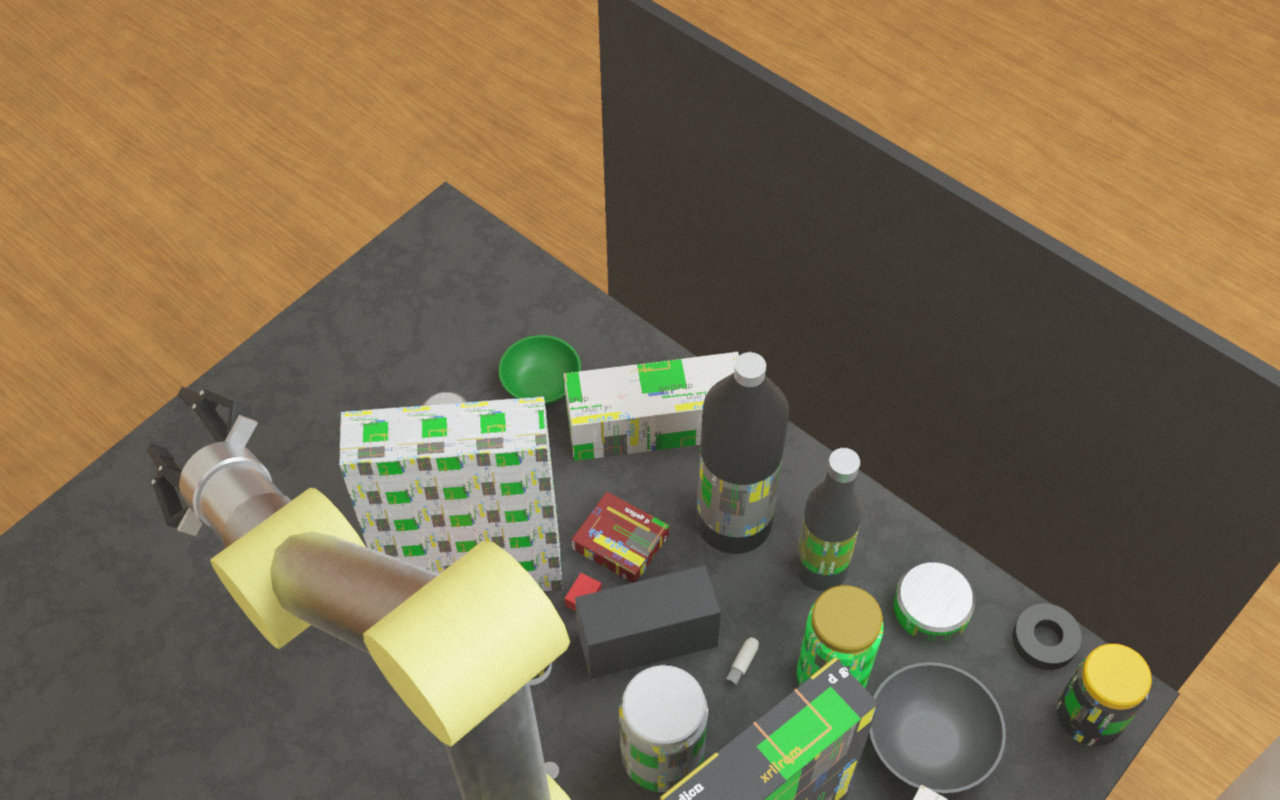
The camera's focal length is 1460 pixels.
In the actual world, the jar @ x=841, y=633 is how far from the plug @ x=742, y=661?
about 0.17 m

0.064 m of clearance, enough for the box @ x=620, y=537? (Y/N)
N

